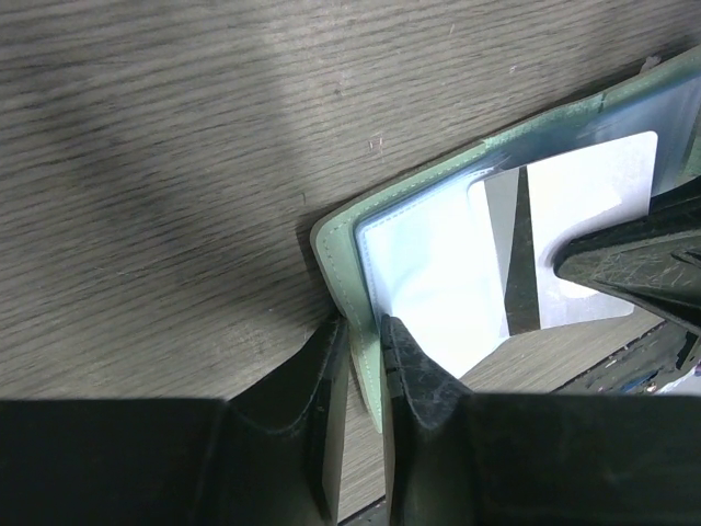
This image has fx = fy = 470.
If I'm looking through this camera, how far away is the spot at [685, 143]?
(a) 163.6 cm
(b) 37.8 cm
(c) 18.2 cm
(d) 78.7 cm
(c)
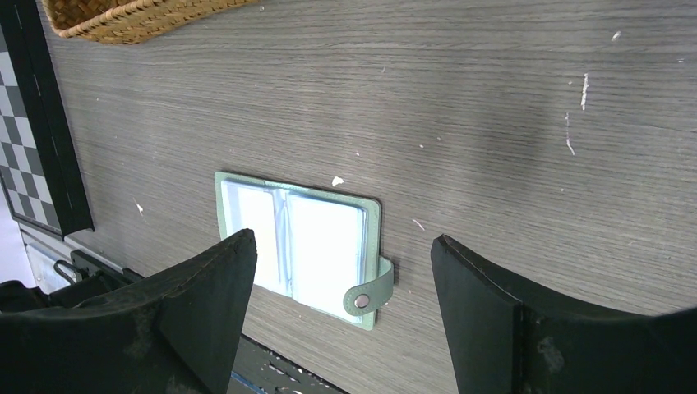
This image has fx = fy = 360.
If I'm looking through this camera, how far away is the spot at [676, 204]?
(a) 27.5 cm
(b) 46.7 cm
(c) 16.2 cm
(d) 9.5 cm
(c)
